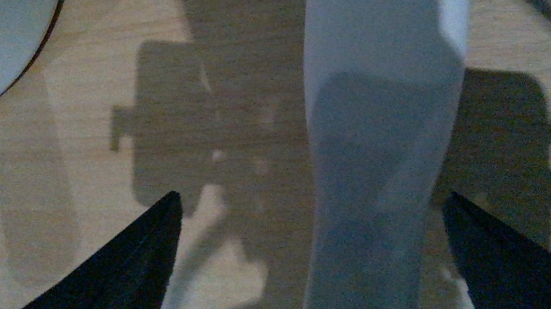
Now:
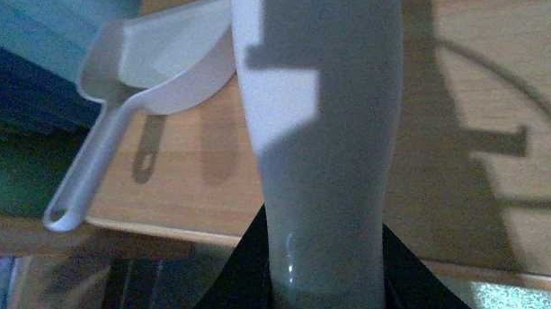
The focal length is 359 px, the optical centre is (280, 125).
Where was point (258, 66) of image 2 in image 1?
moved
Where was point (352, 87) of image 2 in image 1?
moved
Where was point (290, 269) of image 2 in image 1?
moved
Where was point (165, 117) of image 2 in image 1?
out of view
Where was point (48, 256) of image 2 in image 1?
out of view
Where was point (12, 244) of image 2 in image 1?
out of view
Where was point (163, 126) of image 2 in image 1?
out of view
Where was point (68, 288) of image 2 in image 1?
out of view
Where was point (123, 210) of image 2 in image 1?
out of view
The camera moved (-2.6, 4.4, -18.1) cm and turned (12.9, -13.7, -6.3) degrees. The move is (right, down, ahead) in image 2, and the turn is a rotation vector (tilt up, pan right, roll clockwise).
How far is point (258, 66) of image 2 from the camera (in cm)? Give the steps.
Match in image 1: it moved, so can't triangulate
Estimated depth ≈ 7.2 cm
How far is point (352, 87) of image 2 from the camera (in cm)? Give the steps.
Match in image 1: it moved, so can't triangulate
Estimated depth ≈ 6.7 cm
